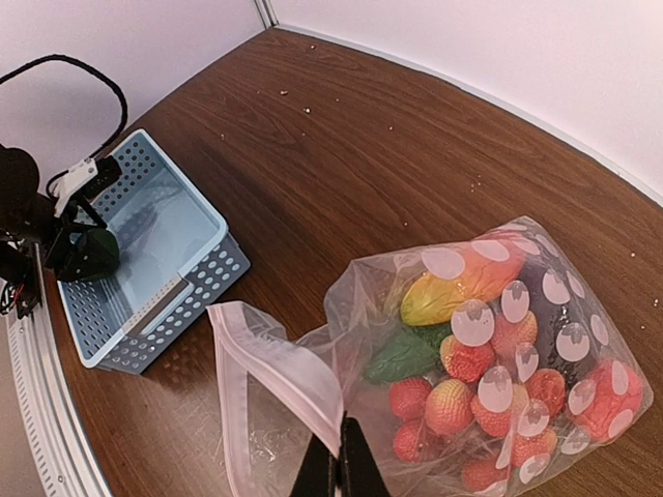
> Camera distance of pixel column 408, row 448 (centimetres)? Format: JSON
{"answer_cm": 23.9}
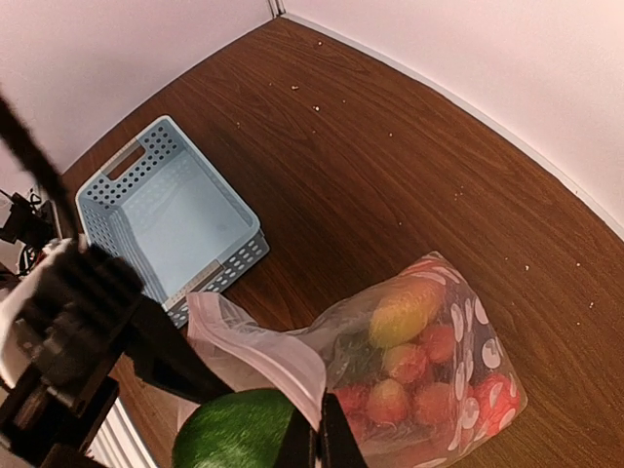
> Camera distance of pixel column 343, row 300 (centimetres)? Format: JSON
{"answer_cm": 39.4}
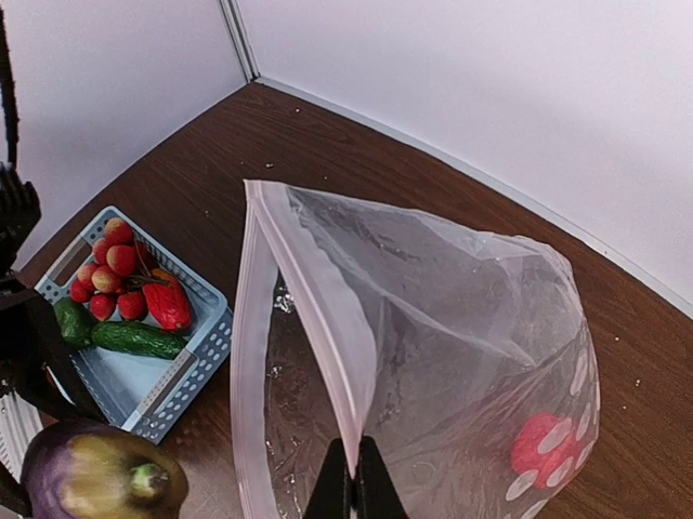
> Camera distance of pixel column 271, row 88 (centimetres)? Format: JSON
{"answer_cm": 71.7}
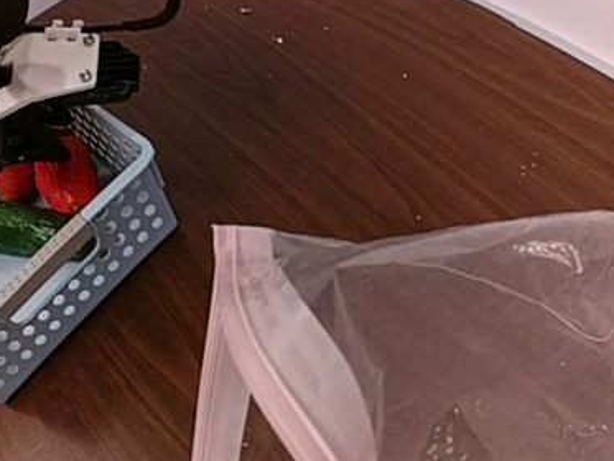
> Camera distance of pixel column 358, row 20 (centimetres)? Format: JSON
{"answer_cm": 53.1}
